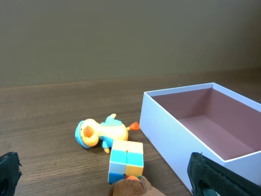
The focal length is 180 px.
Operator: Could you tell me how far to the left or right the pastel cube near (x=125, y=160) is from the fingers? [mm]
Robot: right: 30 mm
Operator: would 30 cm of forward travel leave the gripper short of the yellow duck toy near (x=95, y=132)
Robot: nope
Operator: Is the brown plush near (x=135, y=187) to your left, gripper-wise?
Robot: nope
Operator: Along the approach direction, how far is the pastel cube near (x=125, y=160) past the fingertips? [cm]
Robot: 12 cm
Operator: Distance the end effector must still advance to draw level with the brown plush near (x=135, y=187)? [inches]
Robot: 3 in
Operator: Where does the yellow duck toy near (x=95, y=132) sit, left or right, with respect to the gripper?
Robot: left
